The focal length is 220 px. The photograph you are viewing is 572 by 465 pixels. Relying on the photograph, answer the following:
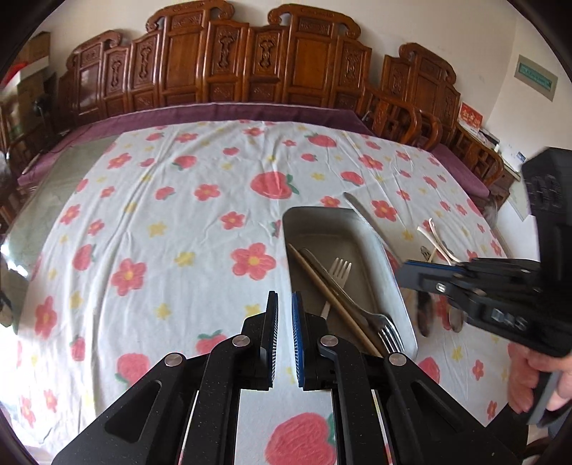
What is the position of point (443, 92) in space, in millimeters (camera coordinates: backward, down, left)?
(-960, -1066, -1112)

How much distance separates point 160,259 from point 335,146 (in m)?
0.476

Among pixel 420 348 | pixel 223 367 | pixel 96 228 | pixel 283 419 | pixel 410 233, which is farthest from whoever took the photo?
pixel 410 233

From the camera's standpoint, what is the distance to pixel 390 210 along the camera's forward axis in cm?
38.5

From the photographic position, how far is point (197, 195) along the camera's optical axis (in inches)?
13.28

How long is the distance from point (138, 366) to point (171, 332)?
0.059 metres

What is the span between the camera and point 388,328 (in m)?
0.215

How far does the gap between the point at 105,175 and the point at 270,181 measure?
1.241 feet

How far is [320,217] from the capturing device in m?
0.290

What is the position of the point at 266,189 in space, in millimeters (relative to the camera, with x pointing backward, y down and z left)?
(-369, -93, 32)

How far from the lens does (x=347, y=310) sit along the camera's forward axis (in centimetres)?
23.4

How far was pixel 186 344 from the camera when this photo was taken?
20.0 centimetres

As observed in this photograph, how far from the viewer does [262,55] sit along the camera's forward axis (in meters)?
0.850

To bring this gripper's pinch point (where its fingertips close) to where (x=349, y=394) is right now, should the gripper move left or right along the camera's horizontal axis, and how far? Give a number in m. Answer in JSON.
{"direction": "right", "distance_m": 0.019}

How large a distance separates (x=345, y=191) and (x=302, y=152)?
150 millimetres

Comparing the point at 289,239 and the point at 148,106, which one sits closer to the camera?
the point at 289,239

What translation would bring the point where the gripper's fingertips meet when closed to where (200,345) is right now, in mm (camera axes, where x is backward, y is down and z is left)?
(-72, 73, 90)

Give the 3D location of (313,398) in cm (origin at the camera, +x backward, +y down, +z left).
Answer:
(-18.4, 15.9, -2.9)

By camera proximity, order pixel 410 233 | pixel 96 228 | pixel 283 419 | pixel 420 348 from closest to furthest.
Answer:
pixel 283 419 → pixel 420 348 → pixel 96 228 → pixel 410 233

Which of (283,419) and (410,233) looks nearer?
(283,419)

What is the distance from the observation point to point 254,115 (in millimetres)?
859

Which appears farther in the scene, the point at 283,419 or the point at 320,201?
the point at 320,201

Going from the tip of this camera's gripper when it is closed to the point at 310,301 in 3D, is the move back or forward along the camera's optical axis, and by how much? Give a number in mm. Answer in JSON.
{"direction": "forward", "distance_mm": 121}

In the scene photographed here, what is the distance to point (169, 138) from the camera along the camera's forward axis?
1.498 ft

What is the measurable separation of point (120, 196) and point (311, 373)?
423 mm

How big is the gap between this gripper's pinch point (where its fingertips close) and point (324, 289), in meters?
0.129

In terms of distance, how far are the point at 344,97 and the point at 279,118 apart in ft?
1.657
